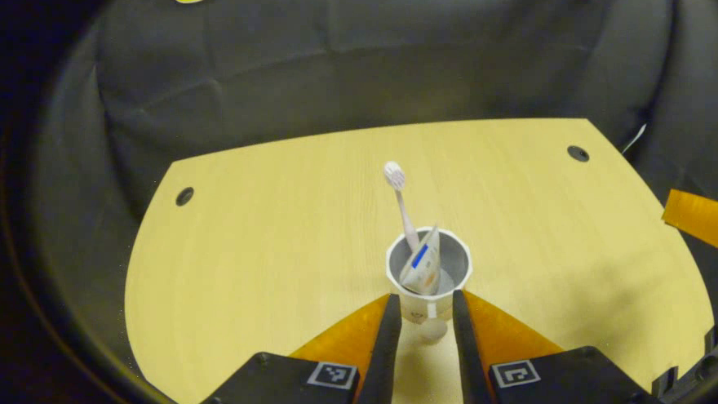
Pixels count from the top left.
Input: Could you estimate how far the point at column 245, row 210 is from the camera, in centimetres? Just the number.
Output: 46.7
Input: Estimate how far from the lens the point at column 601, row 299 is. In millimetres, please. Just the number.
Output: 227
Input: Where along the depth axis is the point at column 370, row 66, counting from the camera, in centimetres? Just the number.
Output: 45.8
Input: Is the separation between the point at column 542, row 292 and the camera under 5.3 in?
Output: nope
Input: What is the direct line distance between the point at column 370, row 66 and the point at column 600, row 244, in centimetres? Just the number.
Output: 57.7
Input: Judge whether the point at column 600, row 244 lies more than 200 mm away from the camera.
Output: yep
